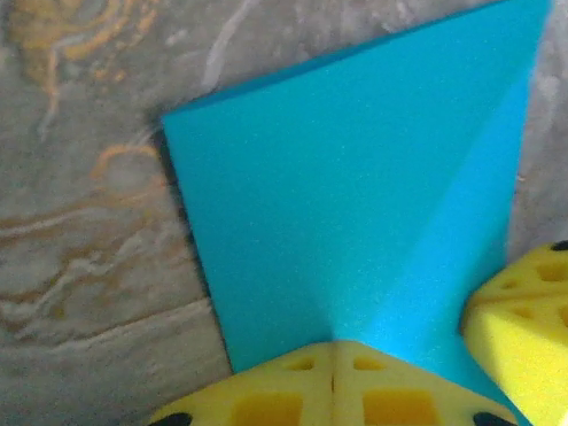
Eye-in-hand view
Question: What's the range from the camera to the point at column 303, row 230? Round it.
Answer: 8 cm

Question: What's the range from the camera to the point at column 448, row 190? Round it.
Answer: 10 cm

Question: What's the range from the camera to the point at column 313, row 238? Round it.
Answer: 8 cm

